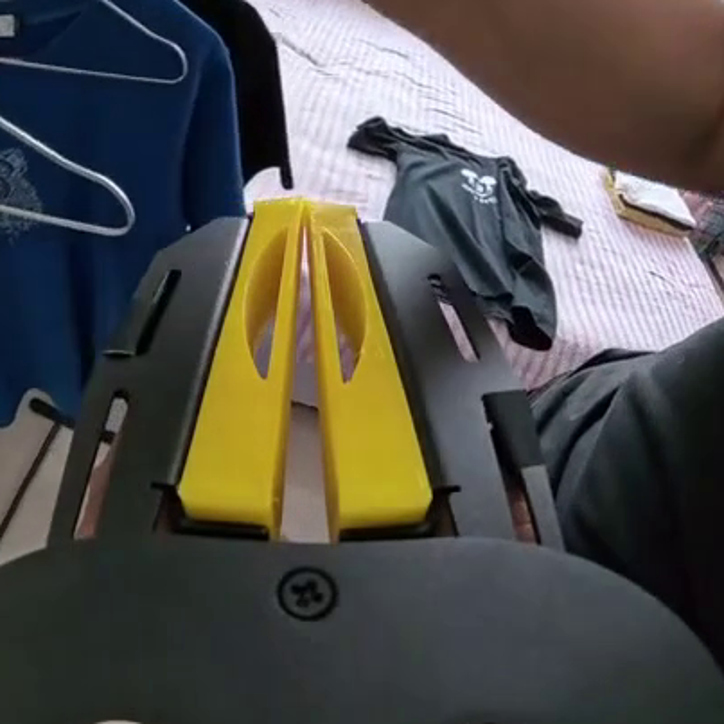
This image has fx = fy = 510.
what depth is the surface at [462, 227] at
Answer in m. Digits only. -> 1.41
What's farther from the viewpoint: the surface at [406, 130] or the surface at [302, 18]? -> surface at [302, 18]
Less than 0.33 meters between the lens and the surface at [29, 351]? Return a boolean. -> False
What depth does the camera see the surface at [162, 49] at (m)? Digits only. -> 0.38
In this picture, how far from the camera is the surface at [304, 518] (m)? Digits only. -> 1.49
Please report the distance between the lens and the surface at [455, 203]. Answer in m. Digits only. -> 1.51
